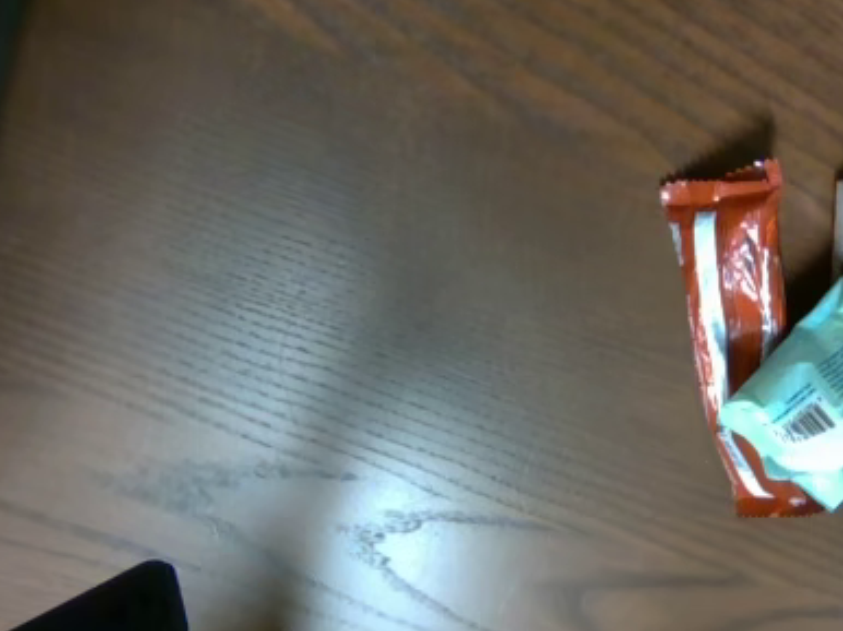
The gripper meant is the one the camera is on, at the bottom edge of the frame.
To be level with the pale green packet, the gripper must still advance 183 mm.
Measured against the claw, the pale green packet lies right.
